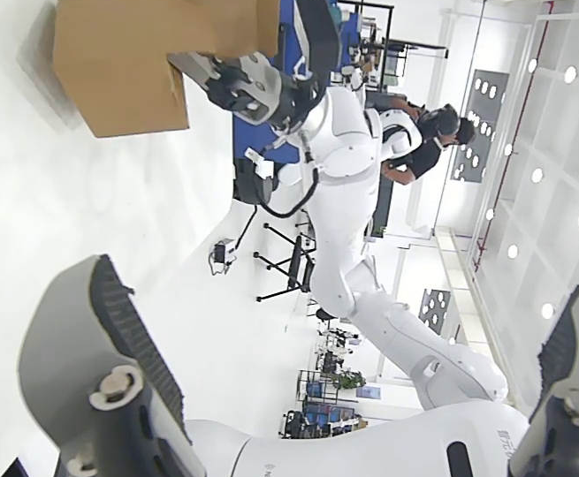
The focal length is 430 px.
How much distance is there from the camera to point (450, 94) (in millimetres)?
7138

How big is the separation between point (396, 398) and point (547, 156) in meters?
4.467

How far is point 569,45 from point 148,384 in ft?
25.257

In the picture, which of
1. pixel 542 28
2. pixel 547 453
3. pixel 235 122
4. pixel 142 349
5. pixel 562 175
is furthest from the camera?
pixel 542 28

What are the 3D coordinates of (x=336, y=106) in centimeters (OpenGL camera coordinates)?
(5.9, 16.6, -54.2)

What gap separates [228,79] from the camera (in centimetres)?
43.2

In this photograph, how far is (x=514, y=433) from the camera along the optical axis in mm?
451

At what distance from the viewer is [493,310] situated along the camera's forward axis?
6911 mm

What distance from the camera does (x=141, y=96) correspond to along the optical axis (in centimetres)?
39.0

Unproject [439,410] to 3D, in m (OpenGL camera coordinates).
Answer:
(0.197, -0.228, -0.524)

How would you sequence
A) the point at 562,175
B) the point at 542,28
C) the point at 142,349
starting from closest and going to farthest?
the point at 142,349 → the point at 562,175 → the point at 542,28

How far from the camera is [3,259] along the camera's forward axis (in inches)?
13.53

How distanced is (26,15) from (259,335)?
4.591 meters

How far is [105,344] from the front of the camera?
0.087 meters

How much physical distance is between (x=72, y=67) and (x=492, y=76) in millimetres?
8016

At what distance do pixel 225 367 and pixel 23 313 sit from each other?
361.2cm

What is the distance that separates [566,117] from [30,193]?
23.044 ft

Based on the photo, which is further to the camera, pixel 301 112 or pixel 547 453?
pixel 301 112

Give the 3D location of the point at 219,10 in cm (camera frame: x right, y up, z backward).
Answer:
(-5.8, 19.3, -38.0)

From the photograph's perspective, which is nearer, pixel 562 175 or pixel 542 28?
pixel 562 175

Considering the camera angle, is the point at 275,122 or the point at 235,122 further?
the point at 235,122

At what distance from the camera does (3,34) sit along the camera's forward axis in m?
0.326

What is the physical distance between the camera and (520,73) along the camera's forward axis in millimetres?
6838
